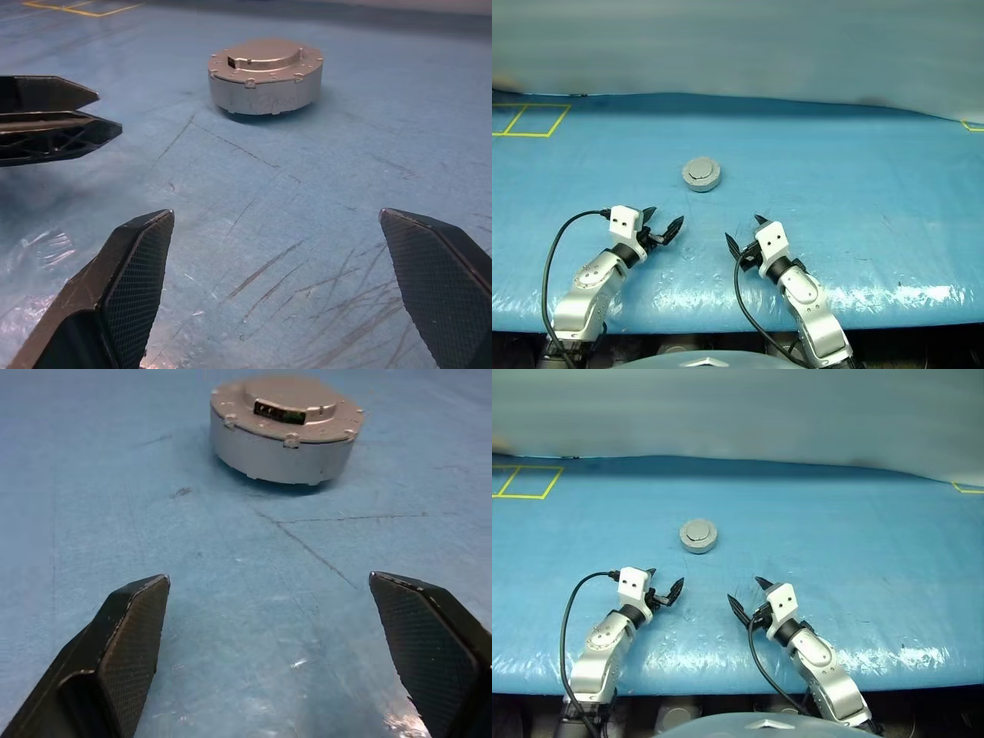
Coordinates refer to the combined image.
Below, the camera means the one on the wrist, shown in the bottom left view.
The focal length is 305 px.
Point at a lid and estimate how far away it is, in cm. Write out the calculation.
Position in the image: (290, 398)
Edge pixels: (211, 399), (362, 416)
Size in pixels = sqrt((362 - 211)**2 + (416 - 399)**2) = 152 px
Actual size ~ 8.5 cm
Distance from the camera = focal length * actual size / size in pixels = 305 * 8.5 / 152 = 17.1 cm
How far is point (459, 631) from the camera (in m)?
0.063
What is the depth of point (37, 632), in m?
0.108
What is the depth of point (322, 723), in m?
0.096
